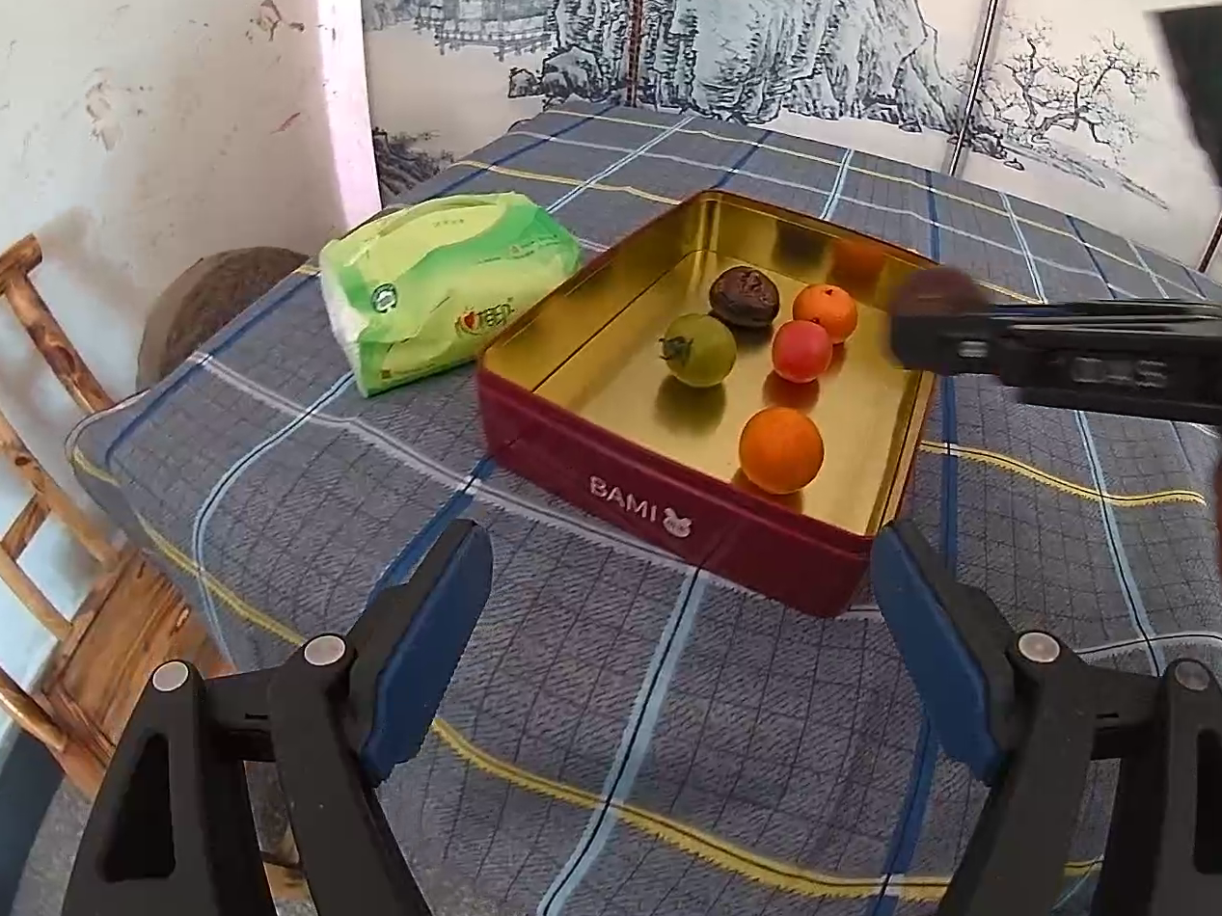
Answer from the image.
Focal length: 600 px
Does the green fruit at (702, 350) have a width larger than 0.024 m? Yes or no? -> yes
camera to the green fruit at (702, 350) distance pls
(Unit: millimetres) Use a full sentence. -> The camera is separated from the green fruit at (702, 350) by 286 mm.
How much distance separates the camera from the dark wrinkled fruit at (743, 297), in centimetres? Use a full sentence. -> From the viewpoint of this photo, the dark wrinkled fruit at (743, 297) is 34.1 cm away.
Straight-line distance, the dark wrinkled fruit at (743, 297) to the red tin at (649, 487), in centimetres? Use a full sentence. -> The real-world distance between the dark wrinkled fruit at (743, 297) and the red tin at (649, 487) is approximately 16.3 cm.
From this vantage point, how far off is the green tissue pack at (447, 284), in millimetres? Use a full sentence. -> The depth of the green tissue pack at (447, 284) is 272 mm.
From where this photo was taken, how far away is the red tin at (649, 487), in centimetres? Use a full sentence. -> The z-distance from the camera to the red tin at (649, 487) is 20.9 cm.
